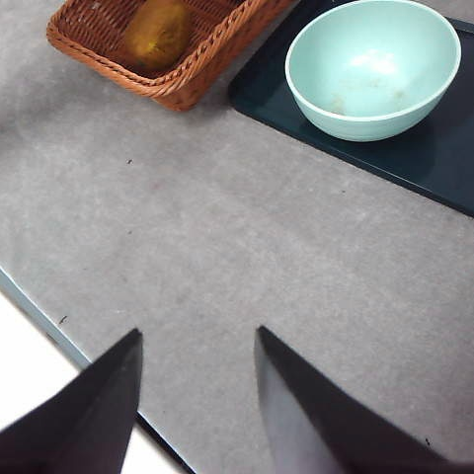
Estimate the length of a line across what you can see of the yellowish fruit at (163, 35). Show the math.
True span ≈ 6.4 cm
Edges: (124, 35), (190, 35)
Apparent span = 190 − 124 = 66 px
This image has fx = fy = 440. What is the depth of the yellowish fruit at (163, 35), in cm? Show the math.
Depth = focal length × true span ÷ apparent span = 440 × 6.4 ÷ 66 = 42.7 cm
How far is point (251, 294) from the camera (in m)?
0.33
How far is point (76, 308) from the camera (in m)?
0.37
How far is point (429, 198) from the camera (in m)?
0.33
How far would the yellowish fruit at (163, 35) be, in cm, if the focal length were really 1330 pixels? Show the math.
Depth = focal length × true span ÷ apparent span = 1330 × 6.4 ÷ 66 = 129.0 cm
